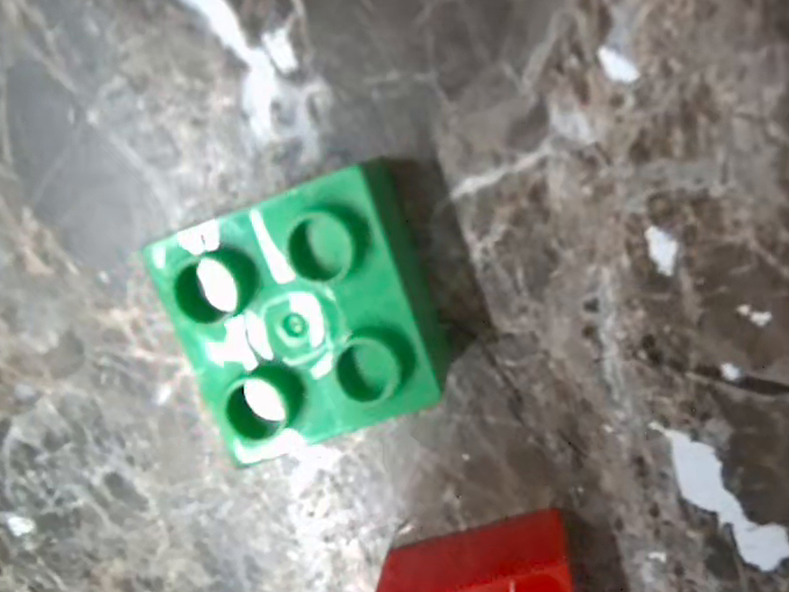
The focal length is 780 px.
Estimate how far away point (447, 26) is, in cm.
11.3
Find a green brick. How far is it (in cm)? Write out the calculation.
Location: (291, 286)
Edges: (260, 203), (344, 433)
Span in the image = sqrt((344 - 260)^2 + (433 - 203)^2) = 245 px
True span: about 3.1 cm
Depth = focal length * true span / span in the image = 780 * 3.1 / 245 = 9.9 cm
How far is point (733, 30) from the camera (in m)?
0.11
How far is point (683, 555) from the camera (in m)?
0.14
